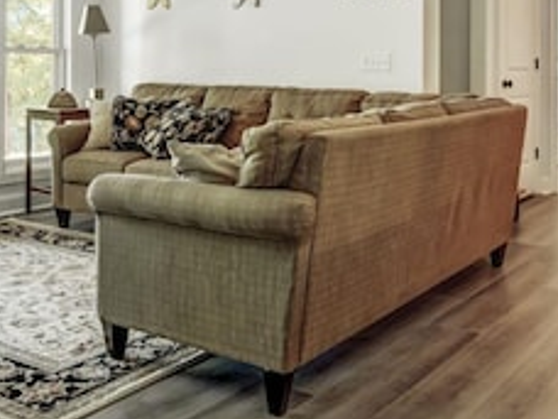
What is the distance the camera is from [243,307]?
244 cm

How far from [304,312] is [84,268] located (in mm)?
2002

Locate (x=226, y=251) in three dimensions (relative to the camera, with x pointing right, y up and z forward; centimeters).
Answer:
(-16, -12, 245)

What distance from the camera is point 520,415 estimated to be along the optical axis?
2.41m

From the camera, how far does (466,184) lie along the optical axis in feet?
11.0

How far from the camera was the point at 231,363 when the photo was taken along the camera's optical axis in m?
2.89

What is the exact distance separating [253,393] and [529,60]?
13.9 feet

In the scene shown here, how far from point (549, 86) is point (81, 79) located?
3.85m

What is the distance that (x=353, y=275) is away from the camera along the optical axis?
8.61 ft

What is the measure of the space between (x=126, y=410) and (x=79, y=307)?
3.41 ft

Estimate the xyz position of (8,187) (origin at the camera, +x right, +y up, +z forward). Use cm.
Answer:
(-196, 19, 566)

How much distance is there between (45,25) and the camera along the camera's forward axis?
5.83 m

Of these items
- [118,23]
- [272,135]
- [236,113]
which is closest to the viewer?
[272,135]

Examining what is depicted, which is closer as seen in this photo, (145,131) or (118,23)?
(145,131)

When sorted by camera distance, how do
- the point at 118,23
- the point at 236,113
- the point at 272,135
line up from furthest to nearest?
1. the point at 118,23
2. the point at 236,113
3. the point at 272,135

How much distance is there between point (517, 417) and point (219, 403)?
947 mm

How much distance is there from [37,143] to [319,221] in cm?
408

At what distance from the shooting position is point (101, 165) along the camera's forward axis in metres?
4.74

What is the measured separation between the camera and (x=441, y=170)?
10.1 feet

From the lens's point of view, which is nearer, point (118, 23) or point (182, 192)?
point (182, 192)

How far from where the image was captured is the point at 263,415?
246 cm

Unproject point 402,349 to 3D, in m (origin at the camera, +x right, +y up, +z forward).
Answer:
(0.48, -0.52, 2.96)
